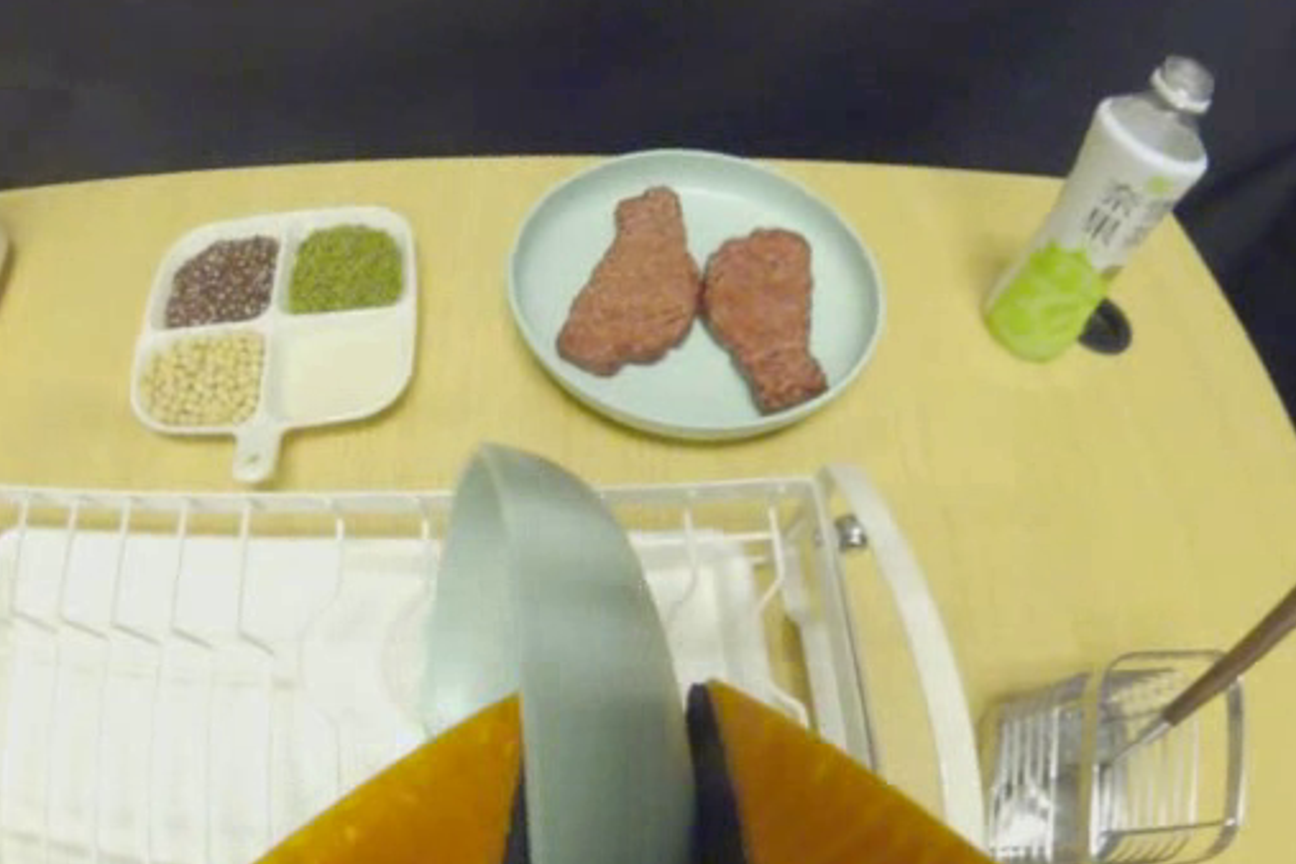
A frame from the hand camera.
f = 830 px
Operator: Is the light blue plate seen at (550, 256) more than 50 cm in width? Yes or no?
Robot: No
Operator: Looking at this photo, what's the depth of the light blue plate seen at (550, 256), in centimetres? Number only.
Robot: 48.0
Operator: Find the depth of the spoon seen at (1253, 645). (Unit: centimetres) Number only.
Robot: 22.2
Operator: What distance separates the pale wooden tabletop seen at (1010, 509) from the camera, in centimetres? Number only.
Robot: 40.3
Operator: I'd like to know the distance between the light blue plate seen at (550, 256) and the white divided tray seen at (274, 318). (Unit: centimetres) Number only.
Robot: 16.5
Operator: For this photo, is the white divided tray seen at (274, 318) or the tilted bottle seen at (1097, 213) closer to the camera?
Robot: tilted bottle
